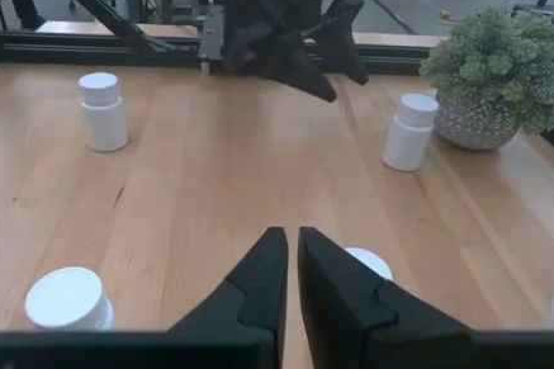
How wide is the white bottle cap at <98, 83>, so I know how far to open the claw in cm? Just the number.
3.3

